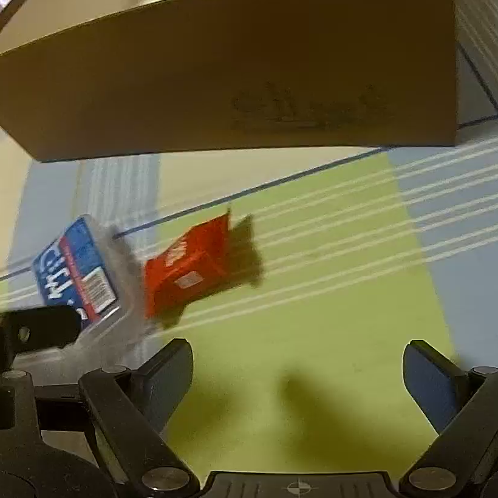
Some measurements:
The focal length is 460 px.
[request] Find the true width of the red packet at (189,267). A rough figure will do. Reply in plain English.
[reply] Best guess: 3 cm.
